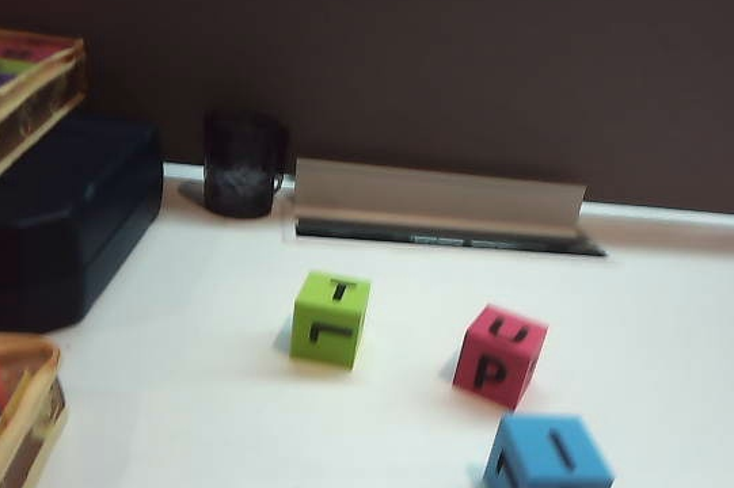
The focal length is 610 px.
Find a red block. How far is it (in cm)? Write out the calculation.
Location: (502, 344)
Endpoints: (484, 396), (513, 313)
Span in the image = sqrt((513 - 484)^2 + (396 - 313)^2) = 88 px
True span: about 6.7 cm
Distance = focal length * true span / span in the image = 610 * 6.7 / 88 = 46.4 cm
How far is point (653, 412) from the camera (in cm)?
48.2
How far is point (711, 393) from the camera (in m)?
0.519
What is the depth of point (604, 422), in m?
0.461
